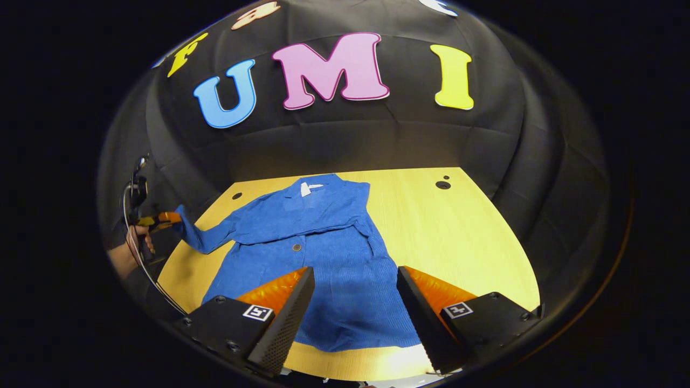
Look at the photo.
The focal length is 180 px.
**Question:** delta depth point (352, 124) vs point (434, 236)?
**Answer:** approx. 18.1 centimetres

